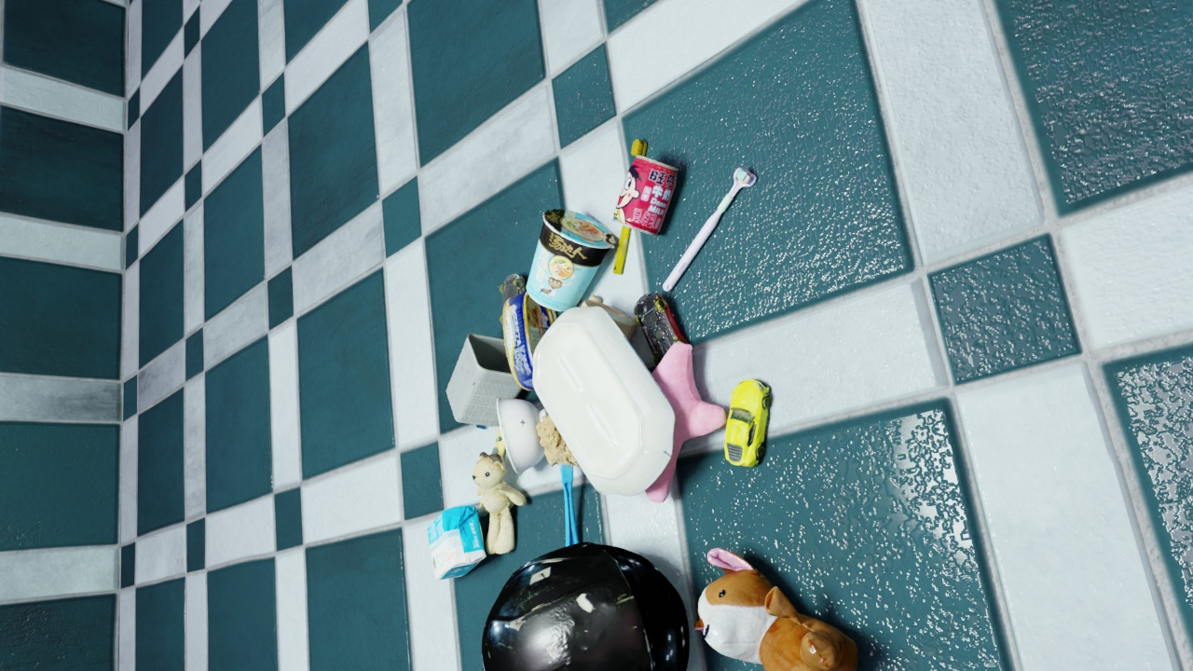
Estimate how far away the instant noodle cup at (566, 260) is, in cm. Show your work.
Opposite edges: (584, 214), (557, 312)
True span ≈ 14.5 cm
Span in pixels = √((584 - 557)² + (312 - 214)²) = 102 px
Focal length ≈ 860 px
Distance = focal length × true span / span in pixels = 860 × 14.5 / 102 = 122.3 cm
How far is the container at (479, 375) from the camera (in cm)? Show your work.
Opposite edges: (483, 335), (483, 426)
True span ≈ 14.0 cm
Span in pixels = 426 - 335 = 91 px
Distance = focal length × true span / span in pixels = 860 × 14.0 / 91 = 132.3 cm
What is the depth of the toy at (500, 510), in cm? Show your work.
Opposite edges: (491, 453), (510, 552)
True span ≈ 15.3 cm
Span in pixels = √((510 - 491)² + (552 - 453)²) = 101 px
Distance = focal length × true span / span in pixels = 860 × 15.3 / 101 = 130.3 cm
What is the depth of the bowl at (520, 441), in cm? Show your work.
Opposite edges: (514, 398), (519, 475)
True span ≈ 11.2 cm
Span in pixels = √((519 - 514)² + (475 - 398)²) = 77 px
Distance = focal length × true span / span in pixels = 860 × 11.2 / 77 = 125.1 cm
